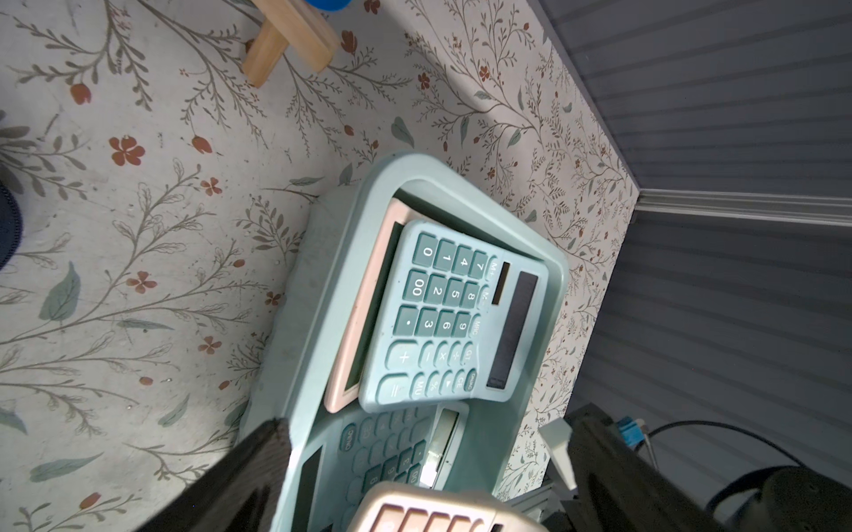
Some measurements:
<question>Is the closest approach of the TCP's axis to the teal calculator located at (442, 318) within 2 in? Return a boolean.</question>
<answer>True</answer>
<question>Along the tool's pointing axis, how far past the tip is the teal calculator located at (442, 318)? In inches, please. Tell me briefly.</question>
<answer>4.1 in.</answer>
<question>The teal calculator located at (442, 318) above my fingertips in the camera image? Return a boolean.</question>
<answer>True.</answer>
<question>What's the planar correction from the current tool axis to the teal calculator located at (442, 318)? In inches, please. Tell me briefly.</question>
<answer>The gripper should go 0.5 in right and 1.3 in down.</answer>
